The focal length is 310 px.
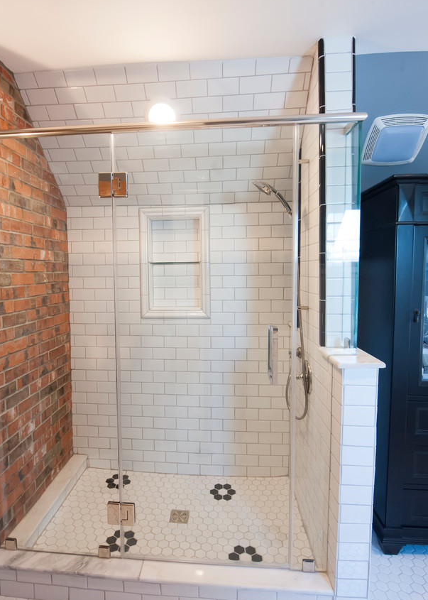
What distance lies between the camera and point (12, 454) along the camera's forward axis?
5.04 ft

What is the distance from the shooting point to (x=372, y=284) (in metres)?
1.62

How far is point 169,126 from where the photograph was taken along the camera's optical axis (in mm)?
1299

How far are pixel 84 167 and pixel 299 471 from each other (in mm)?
2017

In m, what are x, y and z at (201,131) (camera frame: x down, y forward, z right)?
(-0.89, 1.60, -0.06)

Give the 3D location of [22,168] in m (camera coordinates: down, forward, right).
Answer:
(-0.69, 1.60, -1.00)

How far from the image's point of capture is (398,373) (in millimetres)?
1466

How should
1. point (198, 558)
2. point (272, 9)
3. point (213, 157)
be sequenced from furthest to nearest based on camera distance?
point (213, 157)
point (198, 558)
point (272, 9)

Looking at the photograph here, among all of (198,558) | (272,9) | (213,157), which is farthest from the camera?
(213,157)

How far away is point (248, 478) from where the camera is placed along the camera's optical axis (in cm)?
196

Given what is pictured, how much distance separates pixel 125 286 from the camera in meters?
1.89

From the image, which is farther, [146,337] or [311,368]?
[146,337]

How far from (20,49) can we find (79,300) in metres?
1.31

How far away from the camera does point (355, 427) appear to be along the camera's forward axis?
121 cm

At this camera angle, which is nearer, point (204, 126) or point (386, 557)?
point (204, 126)

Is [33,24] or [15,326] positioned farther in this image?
[15,326]

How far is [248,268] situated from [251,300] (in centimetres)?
20

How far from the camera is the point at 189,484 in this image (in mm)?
1904

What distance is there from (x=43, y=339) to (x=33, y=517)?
2.95ft

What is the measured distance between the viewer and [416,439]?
1493mm

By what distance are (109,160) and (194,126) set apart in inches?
23.6

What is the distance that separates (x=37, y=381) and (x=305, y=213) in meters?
1.69

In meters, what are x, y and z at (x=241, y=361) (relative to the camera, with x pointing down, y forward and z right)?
(0.38, 1.94, 0.17)
